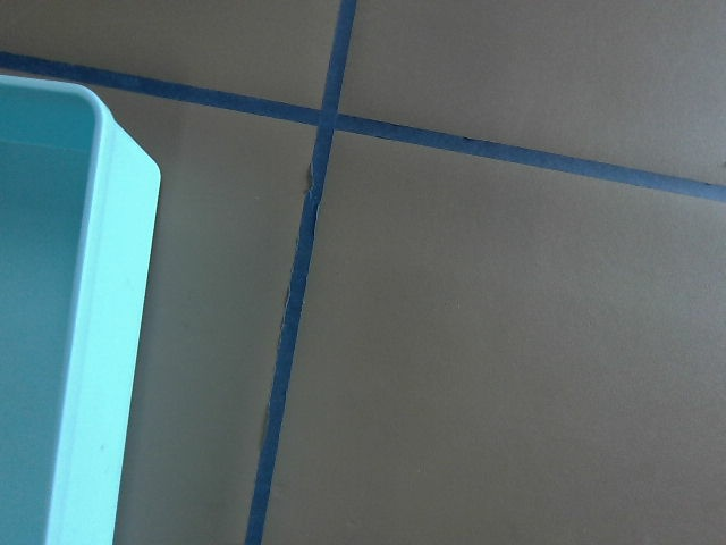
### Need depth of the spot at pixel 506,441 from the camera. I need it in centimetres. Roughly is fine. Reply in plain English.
Seen from the camera, the spot at pixel 506,441 lies at a depth of 33 cm.

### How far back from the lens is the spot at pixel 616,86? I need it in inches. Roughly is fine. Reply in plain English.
From where the picture was taken, the spot at pixel 616,86 is about 13 in away.

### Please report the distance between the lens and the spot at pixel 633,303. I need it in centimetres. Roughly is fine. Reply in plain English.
Relative to the camera, the spot at pixel 633,303 sits at a depth of 33 cm.

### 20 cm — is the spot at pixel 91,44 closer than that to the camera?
no

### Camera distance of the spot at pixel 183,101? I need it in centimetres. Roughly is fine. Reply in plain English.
The distance between the lens and the spot at pixel 183,101 is 32 cm.

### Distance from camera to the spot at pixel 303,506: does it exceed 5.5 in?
yes

